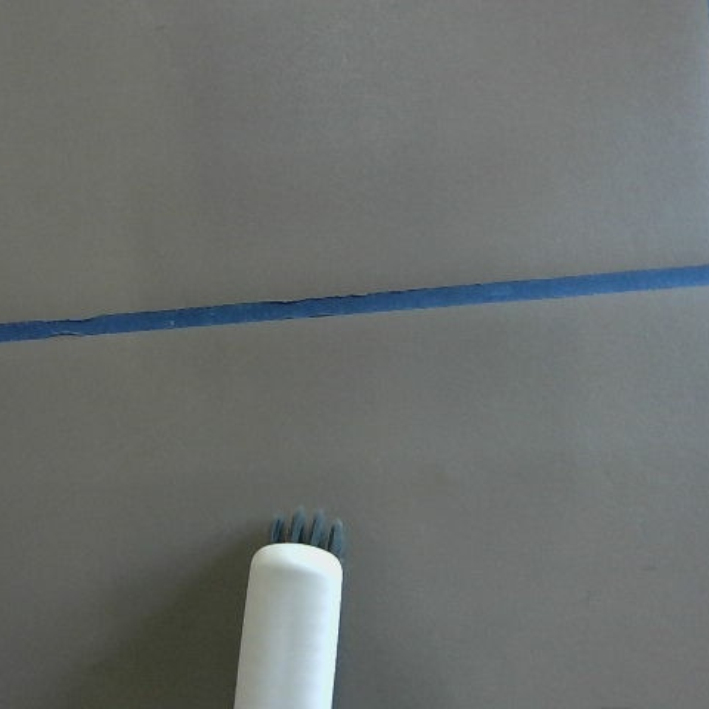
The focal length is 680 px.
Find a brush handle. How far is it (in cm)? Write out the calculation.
Position in the image: (293, 598)
Endpoints: (244, 623), (336, 633)
Size in pixels = sqrt((336 - 244)**2 + (633 - 623)**2) = 93 px
Physical size ~ 4.0 cm
Depth = focal length * physical size / size in pixels = 680 * 4.0 / 93 = 29.2 cm
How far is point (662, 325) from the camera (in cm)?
33.4
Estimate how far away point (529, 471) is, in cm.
33.4
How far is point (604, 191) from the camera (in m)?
0.340
